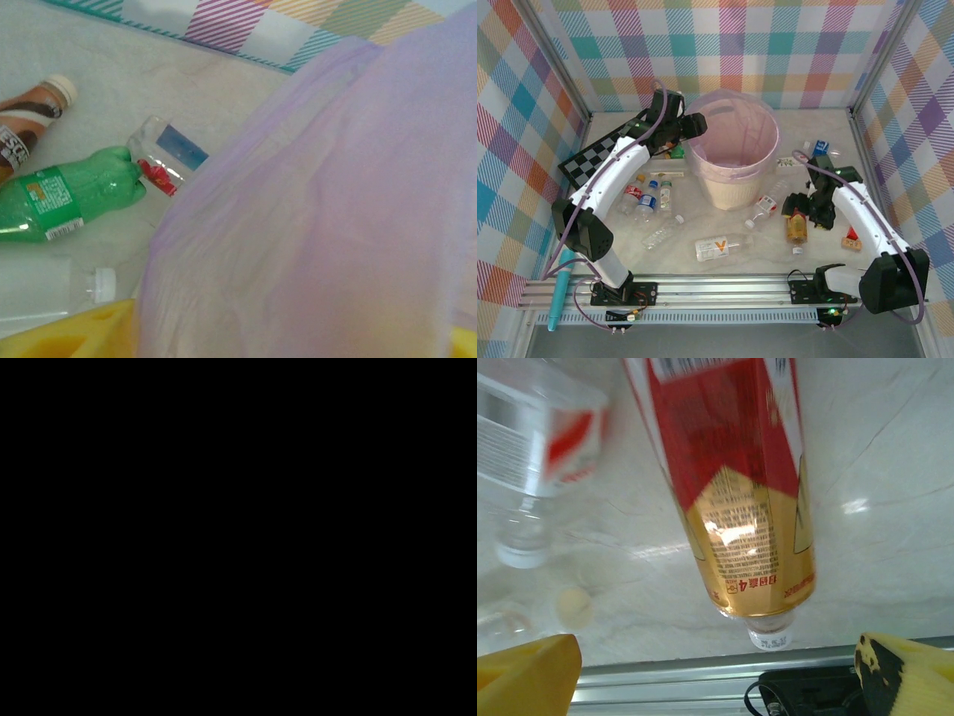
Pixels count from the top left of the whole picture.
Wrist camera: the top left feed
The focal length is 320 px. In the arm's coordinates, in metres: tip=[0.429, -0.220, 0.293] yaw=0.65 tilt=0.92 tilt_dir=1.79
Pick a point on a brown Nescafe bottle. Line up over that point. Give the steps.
Brown Nescafe bottle: at (17, 141)
Going straight down, the gripper lands at: (110, 315)
Offset right in the picture ≈ -0.100 m
Offset up in the picture ≈ 0.141 m
Picture right, in the arm's axes = (cos(yaw), sin(yaw)) = (cos(0.65), sin(0.65)) = (0.796, 0.605)
Picture up, in the arm's axes = (-sin(yaw), cos(yaw)) = (-0.605, 0.796)
Move = offset right * picture right + offset up * picture up = -0.100 * (0.796, 0.605) + 0.141 * (-0.605, 0.796) = (-0.165, 0.052) m
New position = tip + move = (0.429, -0.220) + (-0.165, 0.052) = (0.264, -0.168) m
Distance to move = sqrt((-0.165)^2 + 0.052^2) = 0.173 m
Lined up already (within 0.02 m)? 0.173 >= 0.02, so no
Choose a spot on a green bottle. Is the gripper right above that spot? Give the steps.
Green bottle: at (63, 198)
Going straight down, the gripper lands at: (110, 315)
Offset right in the picture ≈ -0.057 m
Offset up in the picture ≈ 0.092 m
Picture right, in the arm's axes = (cos(yaw), sin(yaw)) = (cos(0.65), sin(0.65)) = (0.796, 0.605)
Picture up, in the arm's axes = (-sin(yaw), cos(yaw)) = (-0.605, 0.796)
Move = offset right * picture right + offset up * picture up = -0.057 * (0.796, 0.605) + 0.092 * (-0.605, 0.796) = (-0.101, 0.039) m
New position = tip + move = (0.429, -0.220) + (-0.101, 0.039) = (0.328, -0.181) m
Distance to move = sqrt((-0.101)^2 + 0.039^2) = 0.108 m
Lined up (within 0.02 m)? 0.108 >= 0.02, so no
